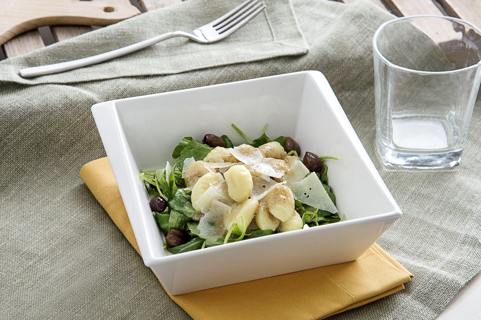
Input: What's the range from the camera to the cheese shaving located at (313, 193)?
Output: 45.7 cm
